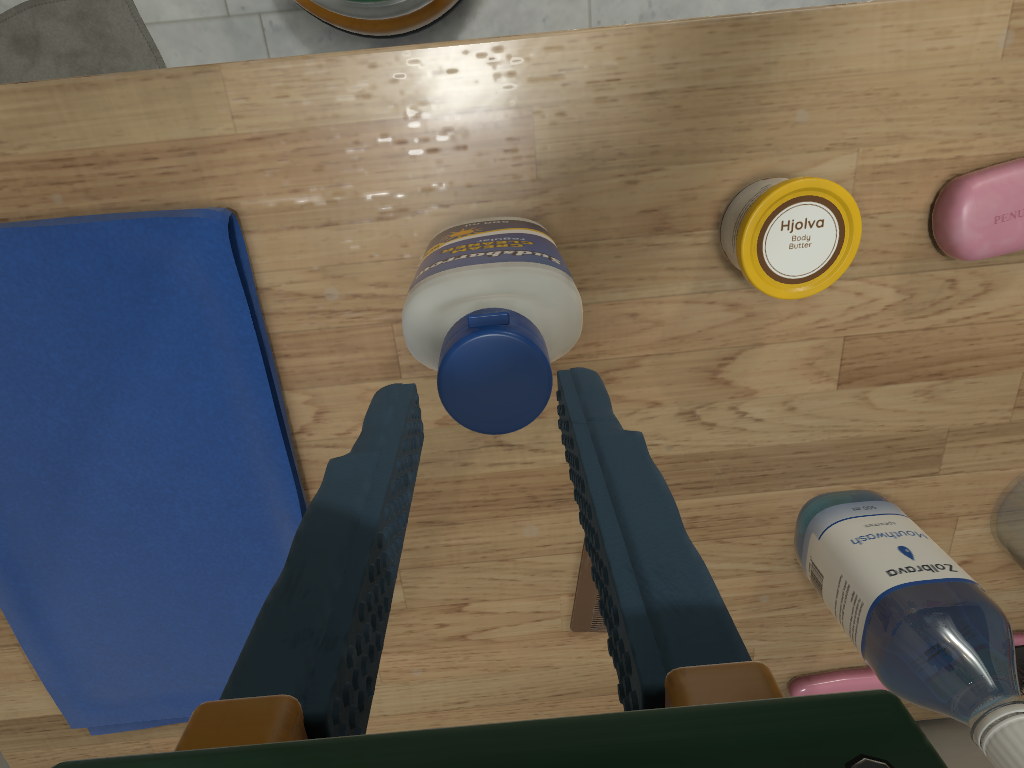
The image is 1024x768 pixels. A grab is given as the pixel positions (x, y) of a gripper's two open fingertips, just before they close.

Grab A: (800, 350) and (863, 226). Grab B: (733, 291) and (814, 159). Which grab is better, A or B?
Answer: B

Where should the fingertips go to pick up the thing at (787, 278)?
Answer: [[741, 296], [815, 159]]

